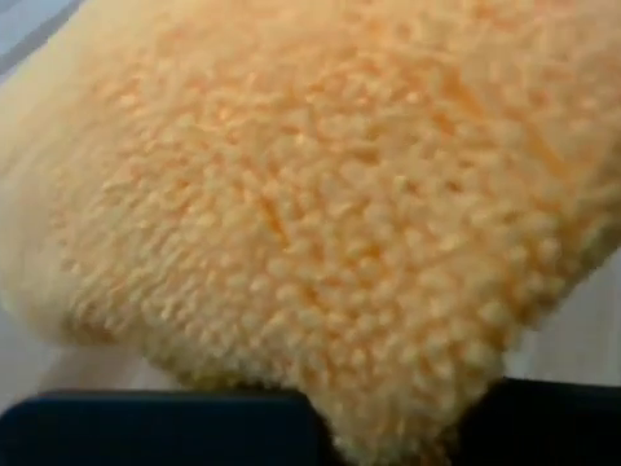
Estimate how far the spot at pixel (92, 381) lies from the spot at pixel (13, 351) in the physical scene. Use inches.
2 in.
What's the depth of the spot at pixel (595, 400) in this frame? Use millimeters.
38 mm.
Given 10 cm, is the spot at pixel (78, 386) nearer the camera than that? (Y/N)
N.
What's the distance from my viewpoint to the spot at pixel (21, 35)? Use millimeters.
356 mm.
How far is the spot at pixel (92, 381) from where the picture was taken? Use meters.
0.26 m.
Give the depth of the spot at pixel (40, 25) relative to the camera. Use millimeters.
366 mm.
